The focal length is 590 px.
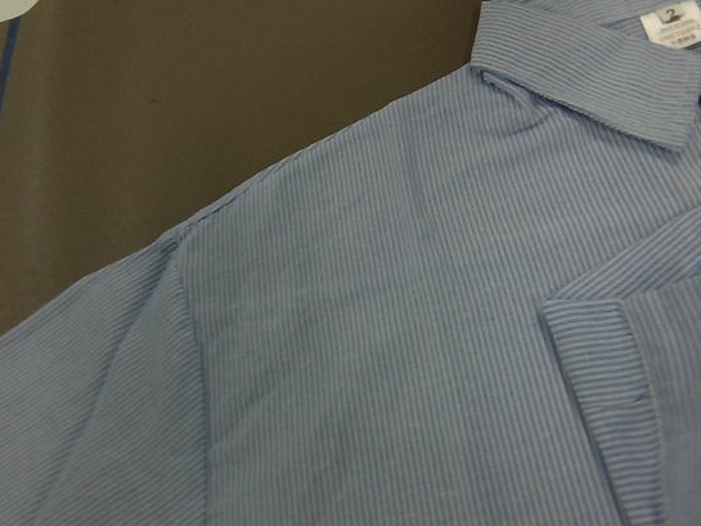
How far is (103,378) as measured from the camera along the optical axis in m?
0.288

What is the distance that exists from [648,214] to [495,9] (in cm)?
13.4

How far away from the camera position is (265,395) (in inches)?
10.38

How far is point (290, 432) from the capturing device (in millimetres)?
253

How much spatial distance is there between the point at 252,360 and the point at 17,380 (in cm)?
12.6

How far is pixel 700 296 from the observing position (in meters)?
0.225

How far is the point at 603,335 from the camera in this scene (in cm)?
23.0

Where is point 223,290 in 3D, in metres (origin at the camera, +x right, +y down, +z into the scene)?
(-0.061, 0.013, 0.289)

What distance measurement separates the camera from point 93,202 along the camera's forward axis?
0.338 m

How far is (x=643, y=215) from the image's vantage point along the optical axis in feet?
0.800

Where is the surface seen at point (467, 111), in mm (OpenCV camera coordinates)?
(57, -74, 287)

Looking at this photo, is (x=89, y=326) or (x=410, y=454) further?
(x=89, y=326)

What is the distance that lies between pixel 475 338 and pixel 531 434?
43 mm

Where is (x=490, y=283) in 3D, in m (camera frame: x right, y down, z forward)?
(0.060, 0.009, 0.253)

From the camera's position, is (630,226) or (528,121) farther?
(528,121)

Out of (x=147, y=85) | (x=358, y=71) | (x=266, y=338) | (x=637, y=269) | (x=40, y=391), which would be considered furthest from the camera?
(x=147, y=85)

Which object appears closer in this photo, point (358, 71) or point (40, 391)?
point (40, 391)

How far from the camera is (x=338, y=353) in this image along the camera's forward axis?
0.260m

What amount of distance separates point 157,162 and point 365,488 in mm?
210

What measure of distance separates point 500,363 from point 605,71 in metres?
0.148

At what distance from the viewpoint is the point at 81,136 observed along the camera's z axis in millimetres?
362

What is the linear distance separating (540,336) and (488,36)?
15.4 cm

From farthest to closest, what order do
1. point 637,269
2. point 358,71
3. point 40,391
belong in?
point 358,71 → point 40,391 → point 637,269
